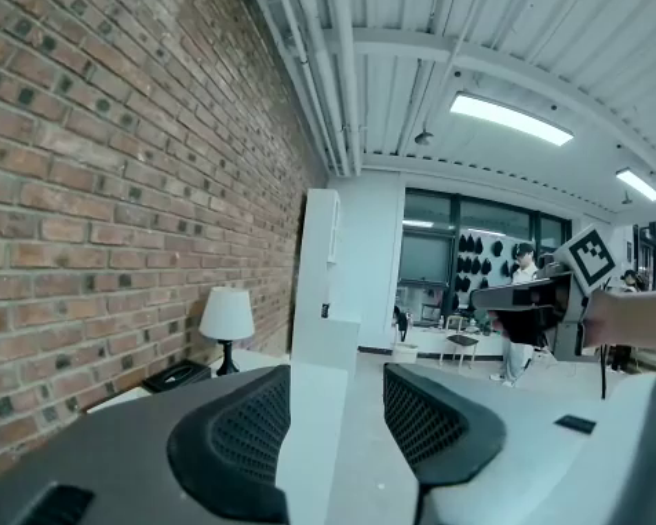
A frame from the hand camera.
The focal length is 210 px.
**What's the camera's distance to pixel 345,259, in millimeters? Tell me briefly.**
Measured from the camera, pixel 345,259 is 2934 mm away.

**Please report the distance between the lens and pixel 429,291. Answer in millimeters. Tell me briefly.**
From the viewpoint of this photo, pixel 429,291 is 3070 mm away.

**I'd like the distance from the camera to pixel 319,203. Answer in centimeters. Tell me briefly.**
In camera coordinates, pixel 319,203 has a depth of 183.8 cm.

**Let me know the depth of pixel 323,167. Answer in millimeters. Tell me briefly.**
The z-distance from the camera to pixel 323,167 is 2566 mm.

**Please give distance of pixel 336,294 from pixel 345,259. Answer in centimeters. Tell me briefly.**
The Euclidean distance from pixel 336,294 to pixel 345,259 measures 50.7 cm.

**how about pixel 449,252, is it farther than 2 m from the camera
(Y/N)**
Y

